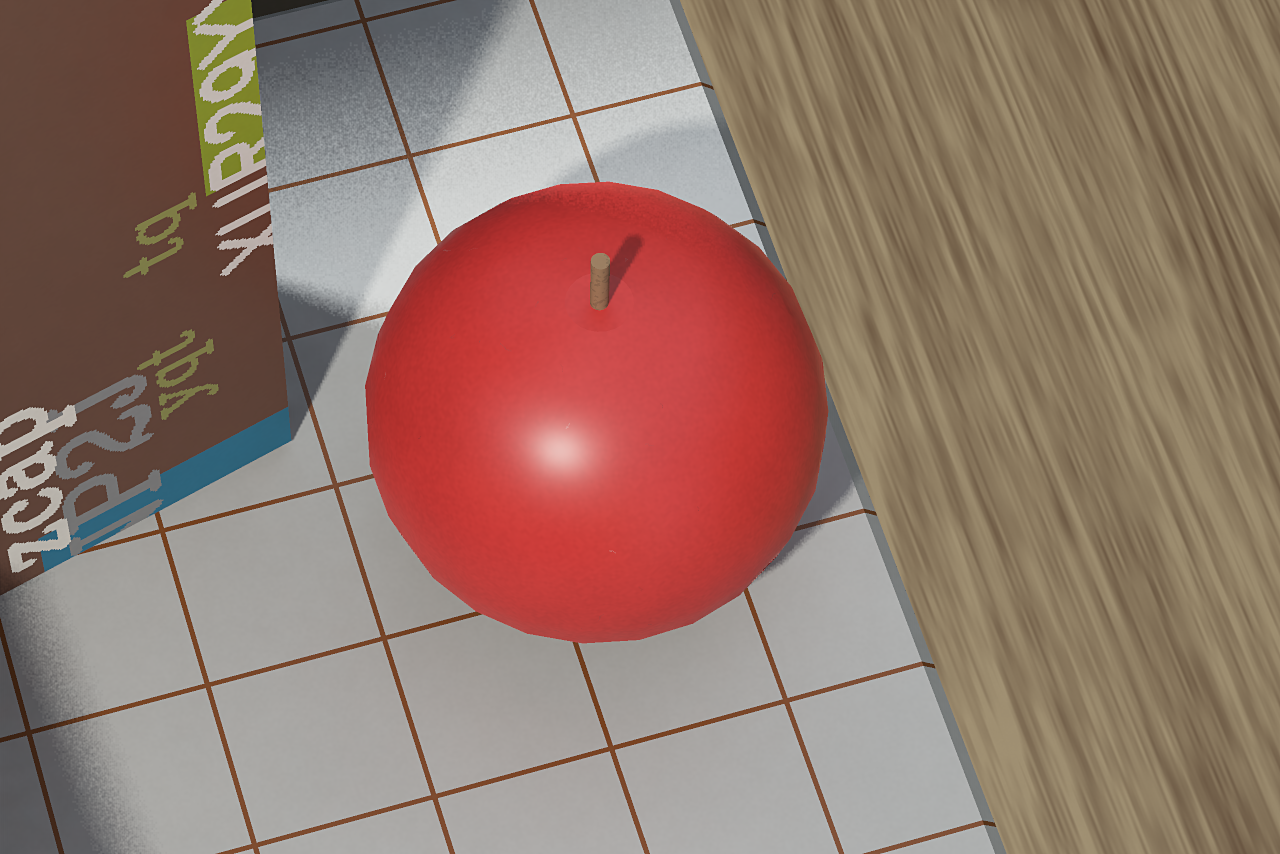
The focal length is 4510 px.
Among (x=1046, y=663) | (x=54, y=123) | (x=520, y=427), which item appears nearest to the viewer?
(x=54, y=123)

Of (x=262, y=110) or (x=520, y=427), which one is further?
(x=262, y=110)

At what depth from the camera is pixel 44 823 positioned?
612mm

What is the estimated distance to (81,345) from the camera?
588 mm

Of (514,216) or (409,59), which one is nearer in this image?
(514,216)

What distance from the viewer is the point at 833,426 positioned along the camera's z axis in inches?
25.44

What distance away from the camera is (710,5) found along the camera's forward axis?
68.57 inches

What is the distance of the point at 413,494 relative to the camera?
59.6 centimetres

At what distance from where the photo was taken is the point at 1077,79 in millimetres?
1728

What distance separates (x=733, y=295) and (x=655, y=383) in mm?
18

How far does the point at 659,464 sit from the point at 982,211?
44.26 inches

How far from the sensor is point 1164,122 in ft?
5.641

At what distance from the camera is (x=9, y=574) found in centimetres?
62.5

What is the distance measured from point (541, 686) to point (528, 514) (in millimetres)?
46

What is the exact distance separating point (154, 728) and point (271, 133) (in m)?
0.099

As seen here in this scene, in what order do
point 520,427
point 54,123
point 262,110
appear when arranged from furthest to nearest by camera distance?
point 262,110, point 520,427, point 54,123

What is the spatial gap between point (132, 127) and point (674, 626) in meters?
0.107

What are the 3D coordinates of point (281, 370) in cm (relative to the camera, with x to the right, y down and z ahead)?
(-5.0, -0.8, 62.4)

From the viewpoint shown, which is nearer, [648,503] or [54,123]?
[54,123]

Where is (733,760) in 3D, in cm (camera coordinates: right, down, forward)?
(1.3, 4.6, 61.9)

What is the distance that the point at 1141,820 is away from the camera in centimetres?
157.4

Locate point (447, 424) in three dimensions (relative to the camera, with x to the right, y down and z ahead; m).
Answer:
(-0.025, 0.000, 0.589)

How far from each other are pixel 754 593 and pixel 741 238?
5.6 centimetres
